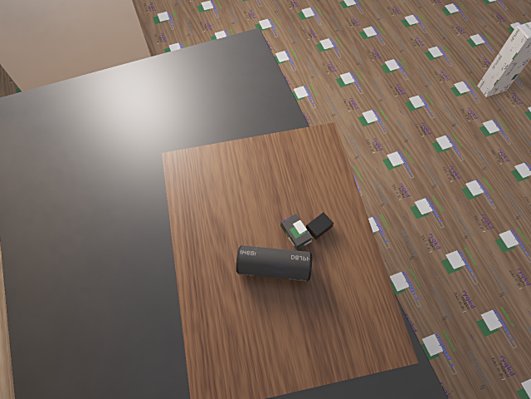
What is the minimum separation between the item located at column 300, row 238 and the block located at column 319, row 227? 0.2 inches
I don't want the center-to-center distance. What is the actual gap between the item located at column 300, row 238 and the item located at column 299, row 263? 0.4 inches
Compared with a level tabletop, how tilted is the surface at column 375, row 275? 0 deg
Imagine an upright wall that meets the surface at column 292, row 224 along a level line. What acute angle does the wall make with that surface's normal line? 0 deg
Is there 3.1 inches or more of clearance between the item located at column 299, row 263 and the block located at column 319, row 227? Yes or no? No
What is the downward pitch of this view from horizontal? 64 deg
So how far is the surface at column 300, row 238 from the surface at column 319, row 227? 1.7 inches
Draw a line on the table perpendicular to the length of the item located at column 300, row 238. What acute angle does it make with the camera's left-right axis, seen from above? 30 deg
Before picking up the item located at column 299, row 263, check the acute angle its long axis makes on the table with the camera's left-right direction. 6 deg
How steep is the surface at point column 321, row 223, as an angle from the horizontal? 0 deg
